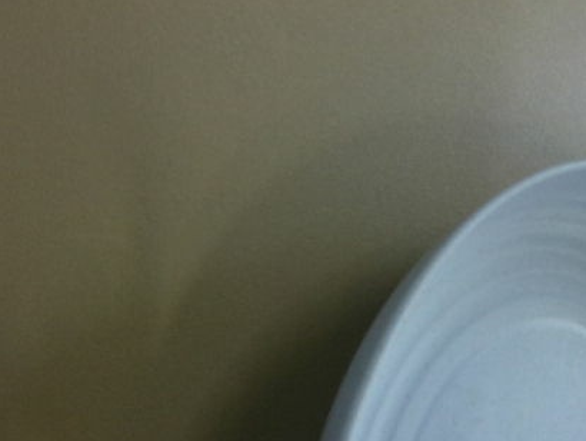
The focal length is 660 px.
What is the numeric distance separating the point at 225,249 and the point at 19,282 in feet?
0.173

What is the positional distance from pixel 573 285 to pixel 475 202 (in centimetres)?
3.9

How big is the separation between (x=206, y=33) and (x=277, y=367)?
0.092 m

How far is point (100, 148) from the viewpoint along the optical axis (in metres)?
0.164

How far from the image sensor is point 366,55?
204 millimetres

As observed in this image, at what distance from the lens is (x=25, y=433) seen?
0.489 ft

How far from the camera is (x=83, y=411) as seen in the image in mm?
155

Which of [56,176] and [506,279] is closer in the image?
[56,176]

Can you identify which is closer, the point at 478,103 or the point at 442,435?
the point at 442,435

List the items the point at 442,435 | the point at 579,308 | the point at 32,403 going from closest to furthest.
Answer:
1. the point at 32,403
2. the point at 442,435
3. the point at 579,308

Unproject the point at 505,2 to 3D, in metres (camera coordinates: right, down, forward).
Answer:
(0.070, -0.072, 0.232)

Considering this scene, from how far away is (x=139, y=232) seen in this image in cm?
16.6

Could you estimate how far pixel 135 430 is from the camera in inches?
6.33

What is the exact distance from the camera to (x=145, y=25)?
0.566 feet

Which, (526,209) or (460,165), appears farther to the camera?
(460,165)

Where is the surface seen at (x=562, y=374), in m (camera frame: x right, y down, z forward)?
(0.084, 0.048, 0.211)

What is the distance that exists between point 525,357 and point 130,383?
118mm

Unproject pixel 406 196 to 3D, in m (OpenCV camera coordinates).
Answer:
(0.034, -0.007, 0.205)

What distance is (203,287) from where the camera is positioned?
17.3 centimetres

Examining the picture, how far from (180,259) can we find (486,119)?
4.48 inches

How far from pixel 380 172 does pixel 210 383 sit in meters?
0.080

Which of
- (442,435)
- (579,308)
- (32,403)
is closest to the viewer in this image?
(32,403)

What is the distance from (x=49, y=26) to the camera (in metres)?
0.161
